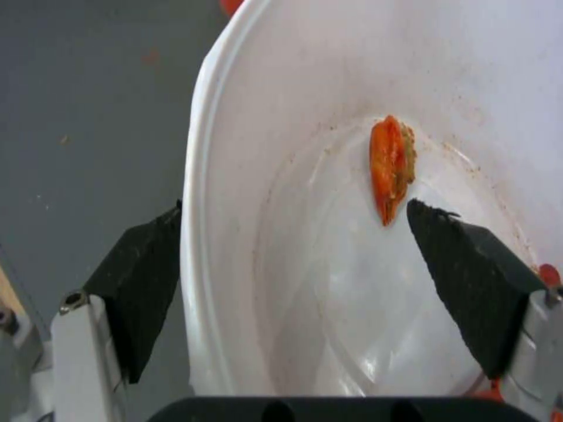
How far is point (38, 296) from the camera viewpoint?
0.148m

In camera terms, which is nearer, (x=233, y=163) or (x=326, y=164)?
(x=233, y=163)

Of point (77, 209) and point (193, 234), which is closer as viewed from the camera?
point (193, 234)

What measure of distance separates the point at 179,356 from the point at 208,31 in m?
0.181

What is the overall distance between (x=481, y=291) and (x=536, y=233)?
0.134 metres

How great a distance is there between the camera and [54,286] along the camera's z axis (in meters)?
0.151

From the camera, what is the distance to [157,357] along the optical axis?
0.147 meters

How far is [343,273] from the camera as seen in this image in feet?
0.573

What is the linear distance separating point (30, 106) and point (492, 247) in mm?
260

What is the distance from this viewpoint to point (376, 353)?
0.162 meters

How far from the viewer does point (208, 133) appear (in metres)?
0.087

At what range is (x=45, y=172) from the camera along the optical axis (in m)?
0.173

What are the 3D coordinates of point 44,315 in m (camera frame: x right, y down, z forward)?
(-0.123, 0.040, 0.146)

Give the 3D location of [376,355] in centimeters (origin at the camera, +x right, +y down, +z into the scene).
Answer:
(5.3, 6.2, 16.2)

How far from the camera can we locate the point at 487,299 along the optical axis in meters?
0.086

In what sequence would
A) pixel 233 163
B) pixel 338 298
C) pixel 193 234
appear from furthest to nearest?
pixel 338 298 > pixel 233 163 > pixel 193 234

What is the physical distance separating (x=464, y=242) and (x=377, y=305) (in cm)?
8.3

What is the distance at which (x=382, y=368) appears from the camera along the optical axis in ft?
0.525

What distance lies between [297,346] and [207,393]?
10.1 cm

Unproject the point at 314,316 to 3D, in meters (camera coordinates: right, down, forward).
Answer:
(0.018, 0.046, 0.164)

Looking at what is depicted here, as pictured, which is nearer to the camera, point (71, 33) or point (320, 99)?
point (320, 99)

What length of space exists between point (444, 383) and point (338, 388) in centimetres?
6.3

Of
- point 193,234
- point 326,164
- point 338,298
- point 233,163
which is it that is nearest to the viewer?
point 193,234
